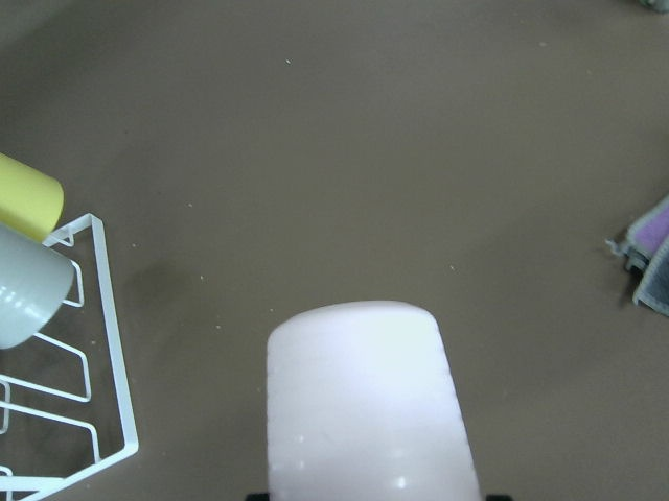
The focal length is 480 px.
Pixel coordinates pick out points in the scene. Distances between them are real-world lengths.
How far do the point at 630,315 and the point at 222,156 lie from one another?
362 mm

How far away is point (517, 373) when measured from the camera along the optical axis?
0.312 metres

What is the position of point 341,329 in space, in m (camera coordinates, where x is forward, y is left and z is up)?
(0.125, -0.001, -0.021)

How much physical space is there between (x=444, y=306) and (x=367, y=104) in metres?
0.204

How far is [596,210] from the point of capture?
13.48 inches

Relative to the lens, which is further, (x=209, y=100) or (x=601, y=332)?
(x=209, y=100)

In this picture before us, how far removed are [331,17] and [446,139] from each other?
206 millimetres

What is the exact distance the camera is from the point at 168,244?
43.7 cm

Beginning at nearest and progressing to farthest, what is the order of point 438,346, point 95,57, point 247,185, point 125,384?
1. point 438,346
2. point 125,384
3. point 247,185
4. point 95,57

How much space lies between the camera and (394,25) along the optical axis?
474 mm

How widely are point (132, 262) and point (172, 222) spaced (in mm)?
51

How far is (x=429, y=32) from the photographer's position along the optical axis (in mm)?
457

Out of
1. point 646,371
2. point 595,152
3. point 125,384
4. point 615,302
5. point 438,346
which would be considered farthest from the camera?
point 125,384

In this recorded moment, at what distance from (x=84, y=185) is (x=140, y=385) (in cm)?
23.7

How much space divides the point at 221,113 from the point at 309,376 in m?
0.421

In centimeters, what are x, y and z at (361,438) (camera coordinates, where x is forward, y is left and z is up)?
(11.0, -0.6, -4.3)

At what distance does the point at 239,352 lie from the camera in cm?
37.2

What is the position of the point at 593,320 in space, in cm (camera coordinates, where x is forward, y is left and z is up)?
(31.2, -16.6, -4.7)

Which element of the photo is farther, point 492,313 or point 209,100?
point 209,100

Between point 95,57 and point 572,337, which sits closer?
point 572,337

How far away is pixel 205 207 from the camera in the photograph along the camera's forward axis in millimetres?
444

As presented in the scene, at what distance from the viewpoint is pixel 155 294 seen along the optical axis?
41.7 cm

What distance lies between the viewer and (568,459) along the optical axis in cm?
28.4
